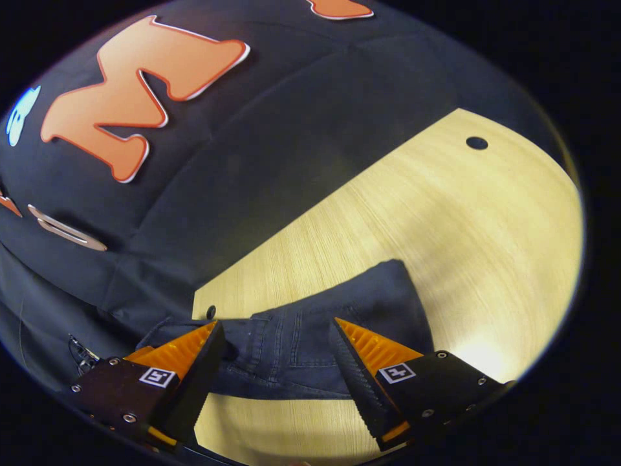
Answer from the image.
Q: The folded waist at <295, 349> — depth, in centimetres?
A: 26.8 cm
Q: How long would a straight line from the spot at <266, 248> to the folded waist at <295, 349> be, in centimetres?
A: 31.8 cm
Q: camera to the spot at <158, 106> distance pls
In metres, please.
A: 0.204 m
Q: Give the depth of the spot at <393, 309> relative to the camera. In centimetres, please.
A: 23.9 cm
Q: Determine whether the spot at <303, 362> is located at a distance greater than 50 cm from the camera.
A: no
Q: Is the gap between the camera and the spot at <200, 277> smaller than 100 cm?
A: yes
